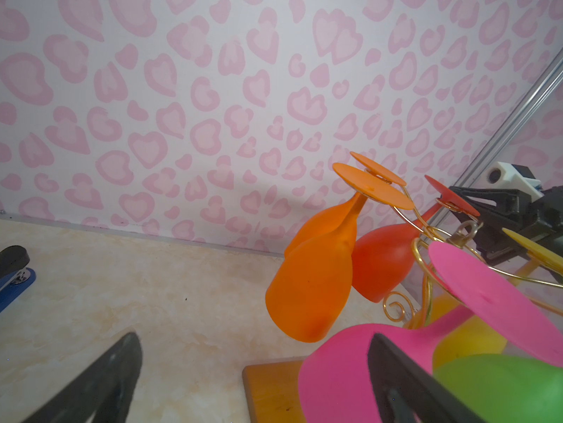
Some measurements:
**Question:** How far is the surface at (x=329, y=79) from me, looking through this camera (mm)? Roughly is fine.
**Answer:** 526 mm

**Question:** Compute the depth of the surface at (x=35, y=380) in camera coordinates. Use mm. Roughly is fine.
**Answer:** 249 mm

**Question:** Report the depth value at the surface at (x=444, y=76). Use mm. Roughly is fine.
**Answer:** 625 mm

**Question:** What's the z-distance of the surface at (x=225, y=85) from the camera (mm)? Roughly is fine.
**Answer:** 453 mm

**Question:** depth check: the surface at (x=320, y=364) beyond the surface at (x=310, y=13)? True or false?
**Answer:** false

